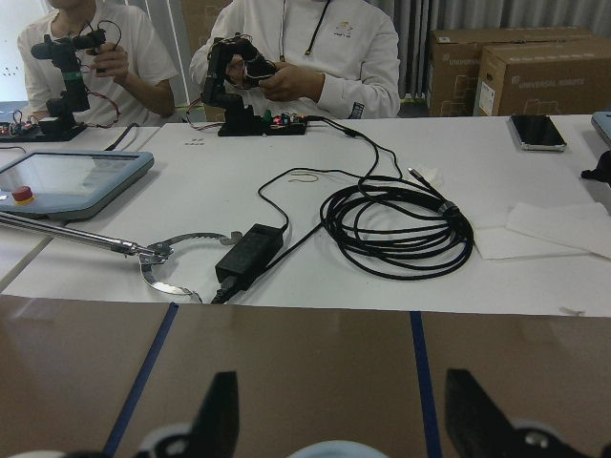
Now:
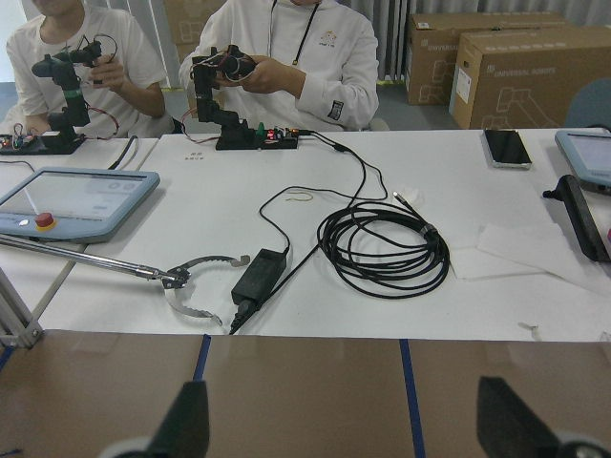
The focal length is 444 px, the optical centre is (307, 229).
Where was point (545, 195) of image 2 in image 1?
[584, 175]
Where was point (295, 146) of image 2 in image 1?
[303, 132]
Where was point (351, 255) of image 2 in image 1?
[358, 232]
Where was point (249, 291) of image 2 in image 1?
[236, 266]
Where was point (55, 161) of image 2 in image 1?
[51, 146]
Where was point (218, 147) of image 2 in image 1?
[220, 133]
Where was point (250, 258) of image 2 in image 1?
[242, 234]
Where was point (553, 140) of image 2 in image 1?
[589, 124]
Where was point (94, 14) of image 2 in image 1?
[105, 10]
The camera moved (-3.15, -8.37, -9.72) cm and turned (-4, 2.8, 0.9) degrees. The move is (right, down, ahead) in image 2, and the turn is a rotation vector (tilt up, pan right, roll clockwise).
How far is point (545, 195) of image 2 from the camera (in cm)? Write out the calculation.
Match in image 1: (584, 175)
Lens distortion: small
With the camera's turn undone = (584, 175) rotated by (4, -2.8, -0.9) degrees = (556, 141)
Disparity in y = 141 - 195 = -54 px
Pixels from centre = 141 - 229 = -88 px
Depth = (focal length · move down - pixels from centre · move ahead) / disparity = (444 · (-8.37) - (-88) · (-9.72)) / (-54) = (-3716.28 - 855.36) / (-54) = -4571.64 / (-54) = 84.7 cm
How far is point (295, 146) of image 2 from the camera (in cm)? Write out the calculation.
Match in image 1: (303, 132)
Lens distortion: small
With the camera's turn undone = (303, 132) rotated by (4, -2.8, -0.9) degrees = (279, 99)
Disparity in y = 99 - 146 = -47 px
Pixels from centre = 99 - 229 = -130 px
Depth = (focal length · move down - pixels from centre · move ahead) / disparity = (444 · (-8.37) - (-130) · (-9.72)) / (-47) = (-3716.28 - 1263.6) / (-47) = -4979.88 / (-47) = 106.0 cm
